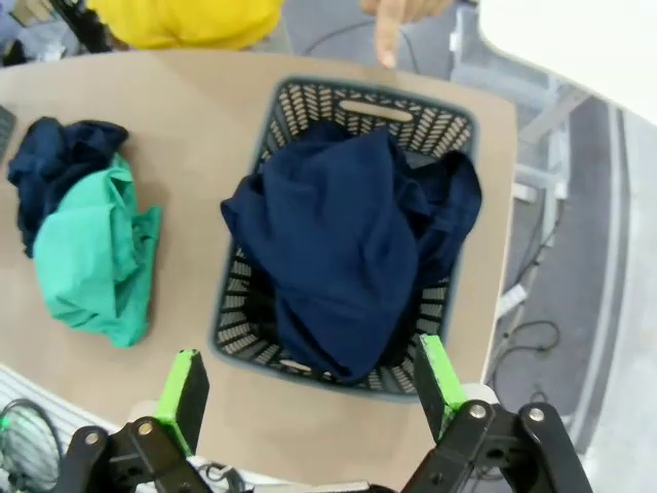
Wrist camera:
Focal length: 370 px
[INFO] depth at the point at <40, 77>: 53.4 cm.
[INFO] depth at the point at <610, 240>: 131.1 cm.
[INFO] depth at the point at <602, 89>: 48.7 cm.
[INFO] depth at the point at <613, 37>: 49.9 cm.
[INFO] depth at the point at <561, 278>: 130.6 cm.
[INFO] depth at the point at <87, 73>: 52.5 cm.
